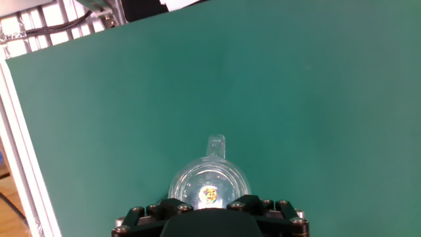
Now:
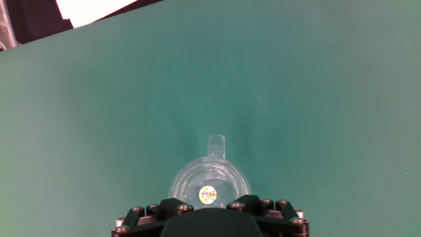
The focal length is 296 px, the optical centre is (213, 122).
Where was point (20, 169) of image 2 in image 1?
[121, 117]
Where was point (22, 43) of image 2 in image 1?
[129, 21]
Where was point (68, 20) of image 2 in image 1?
[165, 4]
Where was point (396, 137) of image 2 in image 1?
[409, 101]
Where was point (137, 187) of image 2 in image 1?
[209, 133]
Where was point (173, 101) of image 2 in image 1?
[240, 68]
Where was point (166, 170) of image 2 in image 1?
[232, 121]
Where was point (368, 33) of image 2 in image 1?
[390, 22]
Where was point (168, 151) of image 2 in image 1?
[234, 106]
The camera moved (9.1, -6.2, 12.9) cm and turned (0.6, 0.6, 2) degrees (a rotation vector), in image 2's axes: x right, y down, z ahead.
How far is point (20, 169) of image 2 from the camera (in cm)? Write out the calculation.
In image 1: (121, 117)
Lens distortion: small
Corrected for the turn = (121, 117) rotated by (-0.6, -0.6, -2) degrees = (118, 123)
Disparity in x = 118 - 20 = 98 px
Pixels from centre = 118 - 213 = -95 px
Depth = (focal length * move right - pixels from centre * move ahead) / disparity = (296 * 9.1 - (-95) * 12.9) / 98 = (2693.6 - (-1225.5)) / 98 = 3919.1 / 98 = 40.0 cm
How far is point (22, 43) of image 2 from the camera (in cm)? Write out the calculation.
In image 1: (129, 21)
Lens distortion: small
Corrected for the turn = (129, 21) rotated by (-0.6, -0.6, -2) degrees = (123, 27)
Disparity in x = 123 - 22 = 101 px
Pixels from centre = 123 - 213 = -90 px
Depth = (focal length * move right - pixels from centre * move ahead) / disparity = (296 * 9.1 - (-90) * 12.9) / 101 = (2693.6 - (-1161)) / 101 = 3854.6 / 101 = 38.2 cm
